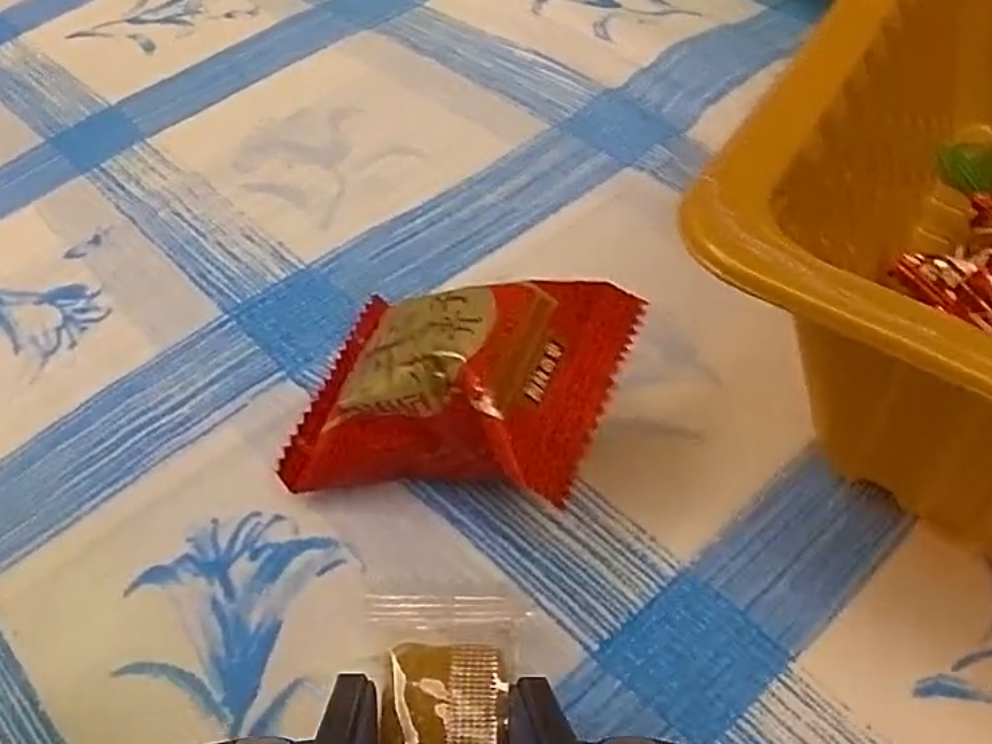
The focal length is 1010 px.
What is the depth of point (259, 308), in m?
0.240
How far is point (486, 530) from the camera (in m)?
0.199
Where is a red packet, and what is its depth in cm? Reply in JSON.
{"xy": [469, 379], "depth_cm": 17.5}
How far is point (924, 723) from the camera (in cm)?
16.6
